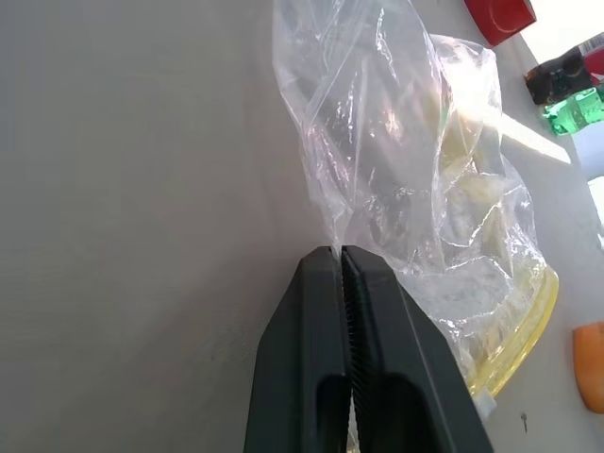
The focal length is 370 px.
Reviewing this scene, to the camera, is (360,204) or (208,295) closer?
(208,295)

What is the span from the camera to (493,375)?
0.134 m

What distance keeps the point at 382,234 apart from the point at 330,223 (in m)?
0.022

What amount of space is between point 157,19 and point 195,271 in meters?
0.067

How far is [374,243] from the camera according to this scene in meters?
0.116

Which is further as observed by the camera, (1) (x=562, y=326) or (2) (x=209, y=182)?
(1) (x=562, y=326)

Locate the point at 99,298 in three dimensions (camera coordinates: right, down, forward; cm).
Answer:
(-3.7, 1.3, 6.9)

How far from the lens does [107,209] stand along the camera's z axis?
0.244ft

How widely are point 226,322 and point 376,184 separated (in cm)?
6.9

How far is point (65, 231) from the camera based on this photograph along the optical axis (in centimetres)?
6.9

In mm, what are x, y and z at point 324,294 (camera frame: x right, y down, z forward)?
(5, 13, 75)

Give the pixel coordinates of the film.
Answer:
(396, 160)

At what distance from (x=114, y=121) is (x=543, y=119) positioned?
2.004 feet

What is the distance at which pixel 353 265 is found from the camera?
3.29 inches

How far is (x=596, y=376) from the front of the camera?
23.6cm

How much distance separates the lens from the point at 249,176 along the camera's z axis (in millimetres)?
100

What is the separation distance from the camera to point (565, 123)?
0.565 metres

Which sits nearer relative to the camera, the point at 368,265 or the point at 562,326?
the point at 368,265
